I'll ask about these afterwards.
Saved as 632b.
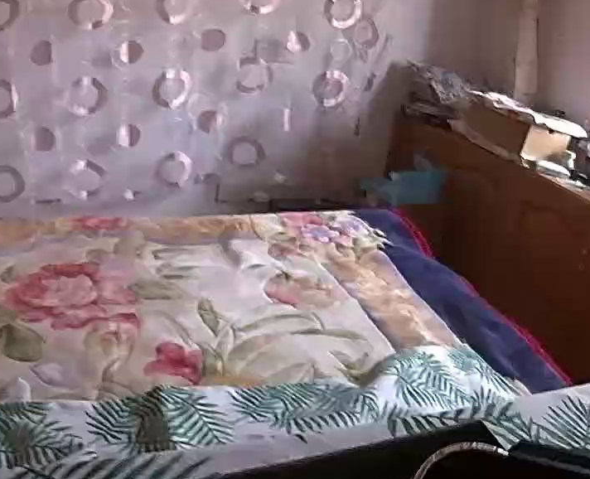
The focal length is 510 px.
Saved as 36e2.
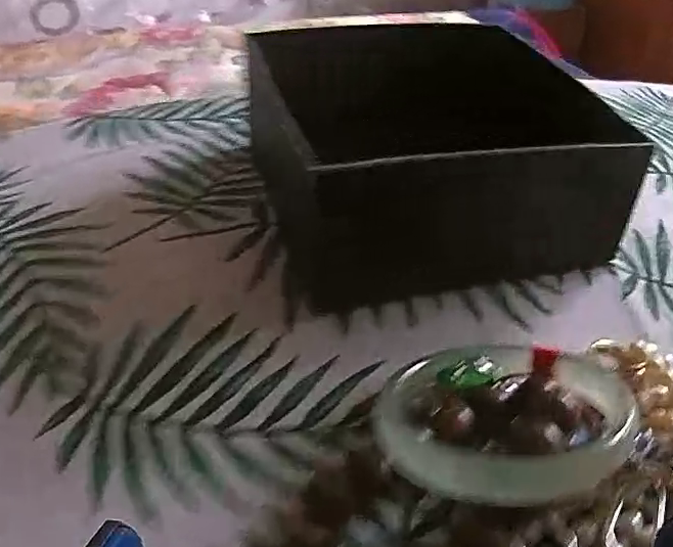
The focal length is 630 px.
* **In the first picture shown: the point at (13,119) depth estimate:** 161.0 cm
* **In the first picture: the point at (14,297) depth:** 86.1 cm
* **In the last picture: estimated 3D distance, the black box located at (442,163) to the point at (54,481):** 14.5 cm
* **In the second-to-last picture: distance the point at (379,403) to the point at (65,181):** 155.1 cm
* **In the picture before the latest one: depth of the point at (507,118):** 164.5 cm
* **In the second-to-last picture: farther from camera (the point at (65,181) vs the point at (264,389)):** The point at (65,181)
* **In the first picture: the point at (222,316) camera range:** 89.6 cm
